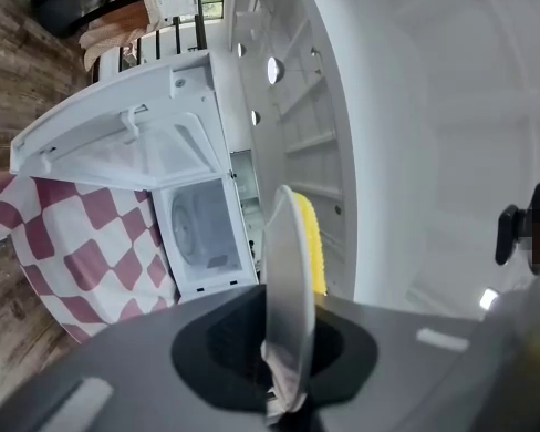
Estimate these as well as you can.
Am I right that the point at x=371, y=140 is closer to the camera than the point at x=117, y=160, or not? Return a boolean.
false
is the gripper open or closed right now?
it looks closed
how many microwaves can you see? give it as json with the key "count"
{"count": 1}
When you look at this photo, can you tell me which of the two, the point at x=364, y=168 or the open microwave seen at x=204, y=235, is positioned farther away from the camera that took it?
the point at x=364, y=168
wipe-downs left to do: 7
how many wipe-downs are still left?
there are 7 wipe-downs left to do.
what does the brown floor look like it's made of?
wood or wood-look planks
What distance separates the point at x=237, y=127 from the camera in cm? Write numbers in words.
five hundred eighteen centimetres
